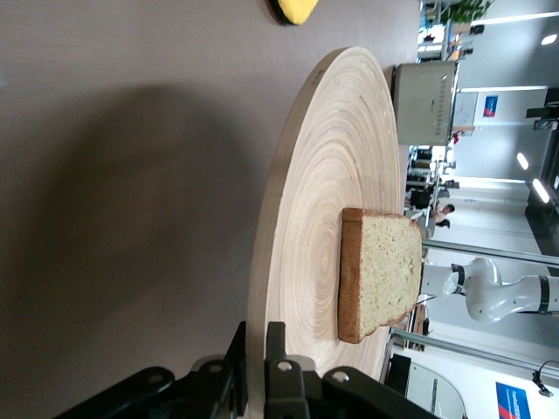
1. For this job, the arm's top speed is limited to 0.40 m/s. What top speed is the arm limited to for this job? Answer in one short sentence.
The arm is limited to 0.40 m/s.
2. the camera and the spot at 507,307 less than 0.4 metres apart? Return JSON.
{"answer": false}
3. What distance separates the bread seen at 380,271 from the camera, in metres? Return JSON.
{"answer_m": 0.285}
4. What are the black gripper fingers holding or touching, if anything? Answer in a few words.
The edge of the round wooden board
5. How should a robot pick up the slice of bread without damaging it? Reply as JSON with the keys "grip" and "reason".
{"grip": "light pressure on the crust edges", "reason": "the bread is soft and can be squashed or torn"}
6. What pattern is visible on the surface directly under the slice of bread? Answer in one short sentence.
It has curved, concentric wood-grain rings.
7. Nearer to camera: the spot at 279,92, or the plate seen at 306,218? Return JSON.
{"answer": "plate seen at 306,218"}
